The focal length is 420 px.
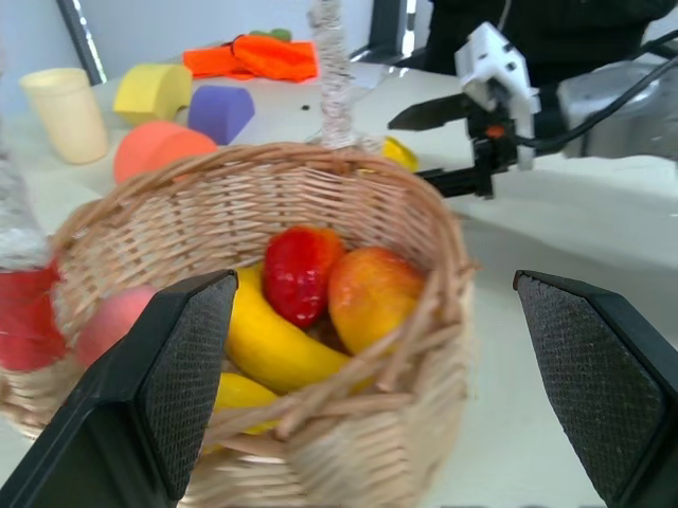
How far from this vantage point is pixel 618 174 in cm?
43.1

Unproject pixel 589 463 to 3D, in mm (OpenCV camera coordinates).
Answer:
(45, 38, 74)

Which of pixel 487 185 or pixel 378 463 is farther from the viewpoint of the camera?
pixel 487 185

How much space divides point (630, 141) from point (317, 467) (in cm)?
30.6

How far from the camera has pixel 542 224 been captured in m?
0.358

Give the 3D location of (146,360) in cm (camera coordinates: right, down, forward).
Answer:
(-2.9, 1.6, 6.3)

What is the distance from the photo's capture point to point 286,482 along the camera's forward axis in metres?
0.129

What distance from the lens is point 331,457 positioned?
0.132 meters

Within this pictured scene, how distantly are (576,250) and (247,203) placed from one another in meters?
0.258

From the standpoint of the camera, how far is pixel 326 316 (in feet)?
0.840

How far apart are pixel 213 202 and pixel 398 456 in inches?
7.59

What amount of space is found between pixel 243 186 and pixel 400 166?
10.6 cm

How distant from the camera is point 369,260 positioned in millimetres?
225

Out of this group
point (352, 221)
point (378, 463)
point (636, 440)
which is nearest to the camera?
point (636, 440)

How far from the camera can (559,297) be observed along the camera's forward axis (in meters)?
0.082

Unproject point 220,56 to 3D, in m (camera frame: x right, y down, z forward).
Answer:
(-0.196, -0.332, 0.699)

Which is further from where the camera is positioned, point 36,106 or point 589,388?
point 36,106

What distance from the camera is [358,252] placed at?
0.780 ft

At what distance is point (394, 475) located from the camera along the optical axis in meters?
0.155

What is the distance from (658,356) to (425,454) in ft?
0.411

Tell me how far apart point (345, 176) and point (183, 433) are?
0.201m

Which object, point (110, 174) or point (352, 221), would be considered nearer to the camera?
point (352, 221)

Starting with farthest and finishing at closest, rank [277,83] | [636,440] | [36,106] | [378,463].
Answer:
[277,83] → [36,106] → [378,463] → [636,440]
